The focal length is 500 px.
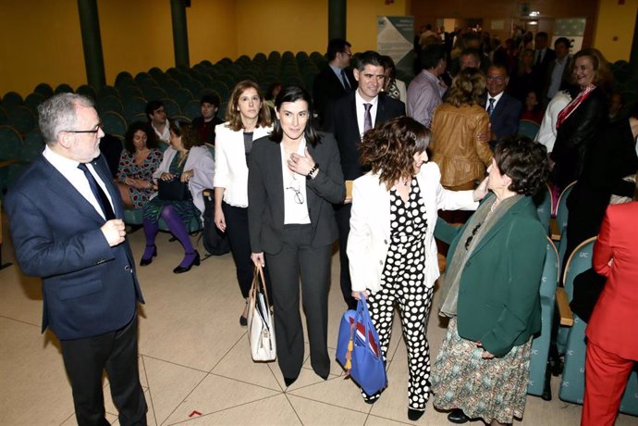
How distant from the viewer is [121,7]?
13.7 metres

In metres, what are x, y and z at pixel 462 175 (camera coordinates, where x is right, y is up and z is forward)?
(1.14, 0.30, 3.92)

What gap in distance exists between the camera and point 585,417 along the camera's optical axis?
2.24 meters

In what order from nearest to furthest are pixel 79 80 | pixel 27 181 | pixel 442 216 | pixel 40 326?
pixel 27 181 < pixel 40 326 < pixel 442 216 < pixel 79 80

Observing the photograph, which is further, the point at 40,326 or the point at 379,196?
the point at 40,326

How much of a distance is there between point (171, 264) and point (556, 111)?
141 inches

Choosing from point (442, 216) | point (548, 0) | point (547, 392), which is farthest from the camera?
point (548, 0)

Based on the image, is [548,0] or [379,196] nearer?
[379,196]

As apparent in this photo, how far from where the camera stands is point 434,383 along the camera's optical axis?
95.7 inches

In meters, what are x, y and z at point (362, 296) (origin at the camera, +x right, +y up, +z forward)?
(0.21, -0.41, 2.40)

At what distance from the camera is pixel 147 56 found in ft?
48.9

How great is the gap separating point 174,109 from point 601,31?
13.6 m

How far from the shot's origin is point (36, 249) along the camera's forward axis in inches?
72.4

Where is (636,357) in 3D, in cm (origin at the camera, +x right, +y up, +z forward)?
(125, -57, 195)

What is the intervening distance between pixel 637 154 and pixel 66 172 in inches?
125

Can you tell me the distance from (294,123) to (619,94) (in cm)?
516

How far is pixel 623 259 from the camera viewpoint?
1.84 meters

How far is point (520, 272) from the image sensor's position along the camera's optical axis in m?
1.95

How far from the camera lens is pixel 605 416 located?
2.19 meters

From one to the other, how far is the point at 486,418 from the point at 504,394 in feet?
0.55

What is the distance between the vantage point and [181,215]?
14.8ft

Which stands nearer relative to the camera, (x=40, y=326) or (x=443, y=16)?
(x=40, y=326)

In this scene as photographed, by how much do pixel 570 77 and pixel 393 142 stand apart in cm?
247
